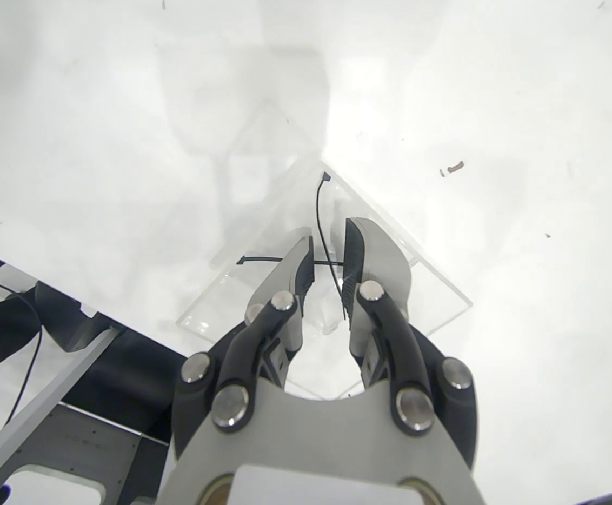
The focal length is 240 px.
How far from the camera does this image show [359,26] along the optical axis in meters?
0.09

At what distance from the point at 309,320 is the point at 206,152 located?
119 mm

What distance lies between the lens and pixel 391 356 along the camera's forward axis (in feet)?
0.22

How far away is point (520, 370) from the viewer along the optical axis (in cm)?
19.1

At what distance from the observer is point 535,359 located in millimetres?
184

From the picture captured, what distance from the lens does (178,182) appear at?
0.12 m

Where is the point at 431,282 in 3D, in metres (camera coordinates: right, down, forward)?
(0.082, 0.019, 0.151)

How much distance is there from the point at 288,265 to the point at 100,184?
0.345ft

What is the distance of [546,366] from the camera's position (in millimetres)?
188

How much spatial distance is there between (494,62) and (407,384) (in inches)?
5.22

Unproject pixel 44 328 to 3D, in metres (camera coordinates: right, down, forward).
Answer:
(-0.636, 0.181, 0.659)

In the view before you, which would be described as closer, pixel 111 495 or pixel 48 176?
pixel 48 176

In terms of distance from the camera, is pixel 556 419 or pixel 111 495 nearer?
pixel 556 419

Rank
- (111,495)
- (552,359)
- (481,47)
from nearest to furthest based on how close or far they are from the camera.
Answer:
(481,47) → (552,359) → (111,495)

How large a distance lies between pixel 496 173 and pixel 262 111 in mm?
122

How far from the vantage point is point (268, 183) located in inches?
4.84

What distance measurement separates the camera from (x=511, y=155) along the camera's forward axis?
11.1 cm
